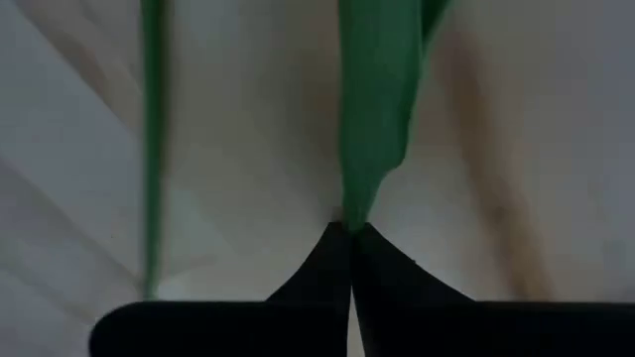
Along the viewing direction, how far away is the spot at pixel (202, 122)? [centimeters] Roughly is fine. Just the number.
9

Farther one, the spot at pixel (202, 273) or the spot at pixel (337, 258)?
spot at pixel (202, 273)

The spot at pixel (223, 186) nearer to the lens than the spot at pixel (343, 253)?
no

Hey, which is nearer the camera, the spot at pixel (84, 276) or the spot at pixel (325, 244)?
spot at pixel (325, 244)

